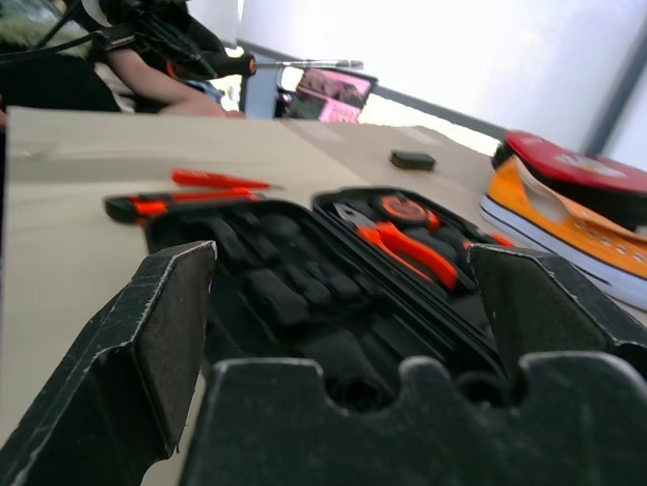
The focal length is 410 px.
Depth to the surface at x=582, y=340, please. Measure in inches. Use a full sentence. The estimated depth of the surface at x=582, y=340 from the camera is 2.5 inches.
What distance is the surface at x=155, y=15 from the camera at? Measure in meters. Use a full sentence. The range from the camera to the surface at x=155, y=15 is 0.337 meters.
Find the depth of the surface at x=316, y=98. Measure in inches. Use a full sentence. In camera coordinates, the surface at x=316, y=98 has a depth of 45.1 inches.
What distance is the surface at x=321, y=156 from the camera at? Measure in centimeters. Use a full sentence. The range from the camera to the surface at x=321, y=156 is 60.6 centimeters.
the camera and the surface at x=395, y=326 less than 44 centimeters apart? Yes
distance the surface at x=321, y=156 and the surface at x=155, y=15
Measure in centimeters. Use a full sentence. Taking depth into account, the surface at x=321, y=156 and the surface at x=155, y=15 are 30.8 centimeters apart.
